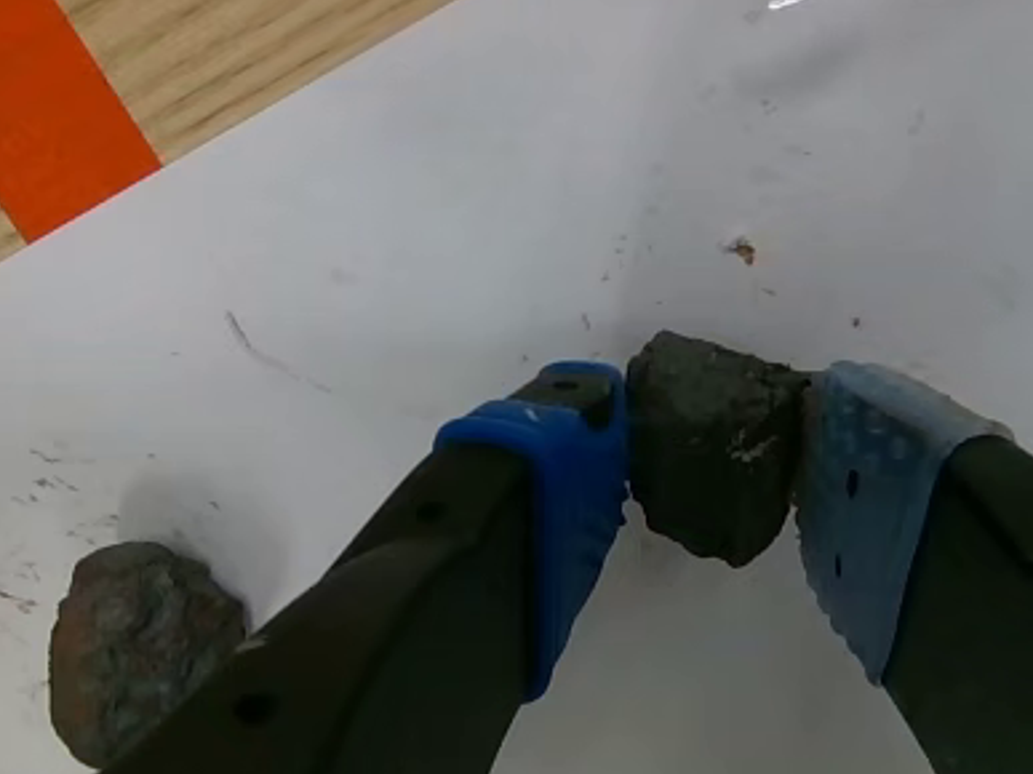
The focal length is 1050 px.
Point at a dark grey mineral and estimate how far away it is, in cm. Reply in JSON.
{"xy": [716, 441], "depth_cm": 12.5}
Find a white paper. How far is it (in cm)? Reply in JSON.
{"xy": [1015, 137], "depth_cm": 11.4}
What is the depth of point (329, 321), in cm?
12.5
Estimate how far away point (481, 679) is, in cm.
10.7
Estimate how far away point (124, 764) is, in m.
0.072
